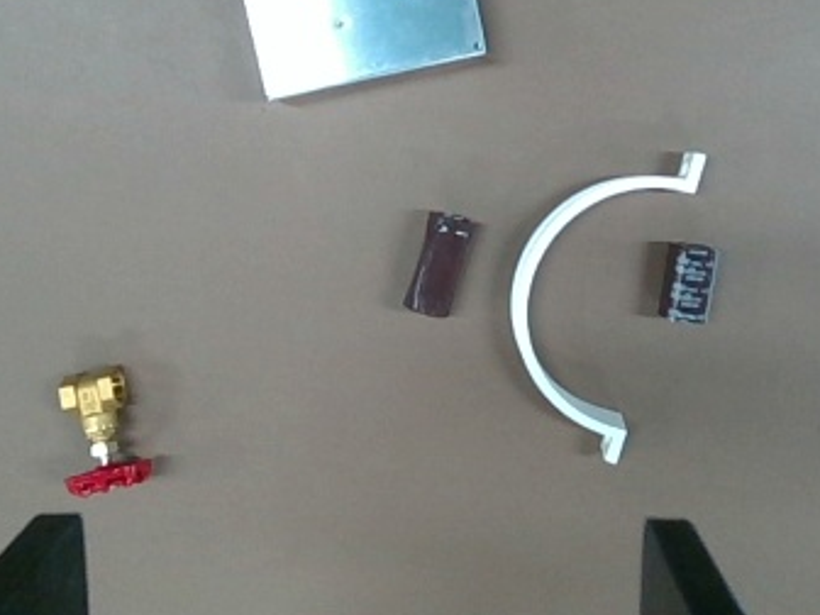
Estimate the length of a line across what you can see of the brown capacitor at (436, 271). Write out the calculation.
Real size ≈ 6.2 cm
Edge pixels: (422, 314), (455, 216)
Size in pixels = √((455 − 422)² + (314 − 216)²) = 103 px
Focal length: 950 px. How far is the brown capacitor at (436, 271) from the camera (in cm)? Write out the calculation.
Distance = focal length × real size / size in pixels = 950 × 6.2 / 103 = 57.2 cm
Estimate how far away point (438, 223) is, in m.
0.573
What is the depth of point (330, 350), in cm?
60.4
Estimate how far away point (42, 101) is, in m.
0.582
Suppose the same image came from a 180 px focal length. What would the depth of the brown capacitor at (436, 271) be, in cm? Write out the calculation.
Distance = focal length × real size / size in pixels = 180 × 6.2 / 103 = 10.8 cm
